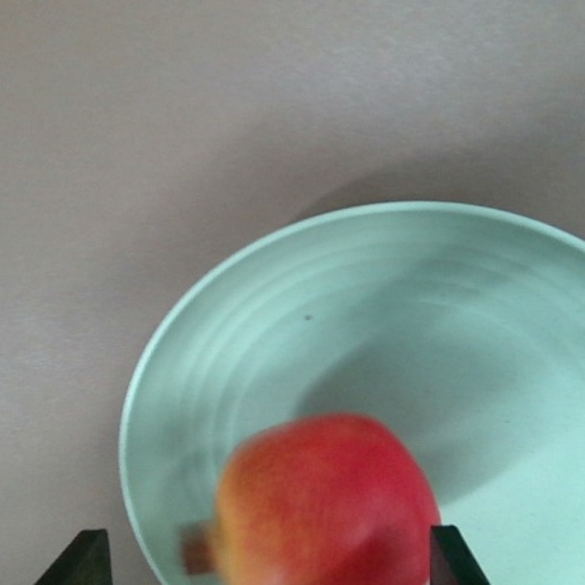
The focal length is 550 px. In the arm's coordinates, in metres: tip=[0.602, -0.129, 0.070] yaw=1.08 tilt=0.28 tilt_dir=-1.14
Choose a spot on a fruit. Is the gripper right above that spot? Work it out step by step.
Fruit: at (313, 542)
Going straight down, the gripper lands at: (274, 528)
Offset right in the picture ≈ 0.013 m
Offset up in the picture ≈ -0.002 m
Picture right, in the arm's axes = (cos(yaw), sin(yaw)) = (cos(1.08), sin(1.08)) = (0.471, 0.882)
Picture up, in the arm's axes = (-sin(yaw), cos(yaw)) = (-0.882, 0.471)
Move = offset right × picture right + offset up × picture up = 0.013 × (0.471, 0.882) + (-0.002) × (-0.882, 0.471) = (0.008, 0.011) m
Goal = tip + move = (0.602, -0.129) + (0.008, 0.011) = (0.610, -0.118) m
Length of the move = √(0.008² + 0.011²) = 0.014 m
Lined up (within 0.02 m)? 0.014 < 0.02, so yes
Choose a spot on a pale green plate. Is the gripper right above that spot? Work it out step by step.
Pale green plate: at (554, 401)
Going straight down, the gripper lands at: (274, 528)
Offset right in the picture ≈ 0.098 m
Offset up in the picture ≈ 0.016 m
Picture right, in the arm's axes = (cos(yaw), sin(yaw)) = (cos(1.08), sin(1.08)) = (0.471, 0.882)
Picture up, in the arm's axes = (-sin(yaw), cos(yaw)) = (-0.882, 0.471)
Move = offset right × picture right + offset up × picture up = 0.098 × (0.471, 0.882) + 0.016 × (-0.882, 0.471) = (0.032, 0.094) m
Goal = tip + move = (0.602, -0.129) + (0.032, 0.094) = (0.634, -0.035) m
Length of the move = √(0.032² + 0.094²) = 0.099 m
Lined up (within 0.02 m)? 0.099 ≥ 0.02, so no
